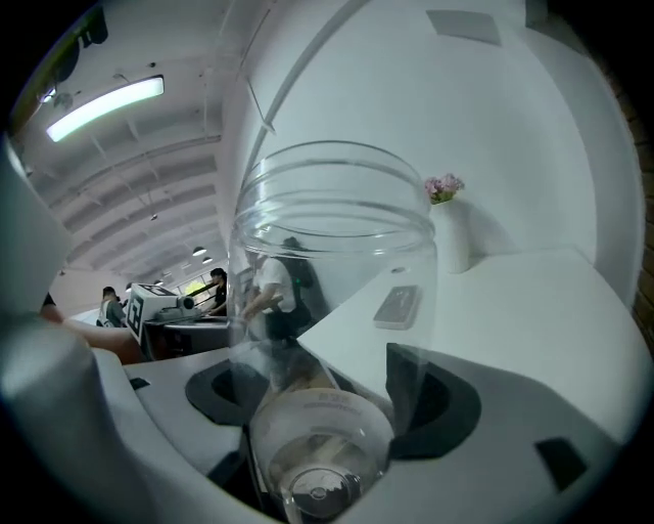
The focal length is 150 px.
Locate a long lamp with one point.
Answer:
[103,107]

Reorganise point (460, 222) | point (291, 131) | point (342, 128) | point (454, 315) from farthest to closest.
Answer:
1. point (291, 131)
2. point (342, 128)
3. point (460, 222)
4. point (454, 315)

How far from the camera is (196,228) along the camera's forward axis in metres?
3.654

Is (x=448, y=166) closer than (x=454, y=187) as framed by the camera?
No

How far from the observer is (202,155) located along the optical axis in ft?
6.757

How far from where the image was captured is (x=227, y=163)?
1.981m

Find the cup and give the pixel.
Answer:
(330,306)

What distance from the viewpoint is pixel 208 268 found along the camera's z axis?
15.358ft

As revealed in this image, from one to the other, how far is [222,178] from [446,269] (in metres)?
3.640

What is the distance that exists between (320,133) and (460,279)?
3.287 feet

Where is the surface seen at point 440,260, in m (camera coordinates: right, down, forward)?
(0.414, -0.013, 0.491)

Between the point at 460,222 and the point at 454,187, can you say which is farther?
the point at 460,222

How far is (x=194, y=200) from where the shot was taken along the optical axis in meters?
2.965

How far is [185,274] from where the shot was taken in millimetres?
4081

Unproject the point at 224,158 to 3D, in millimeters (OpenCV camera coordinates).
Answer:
(-1775, -1816, 2044)

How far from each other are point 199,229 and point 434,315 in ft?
17.906

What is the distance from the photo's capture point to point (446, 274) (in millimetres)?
453

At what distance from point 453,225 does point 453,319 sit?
0.285 meters

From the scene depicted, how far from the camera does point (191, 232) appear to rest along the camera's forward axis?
3632 mm
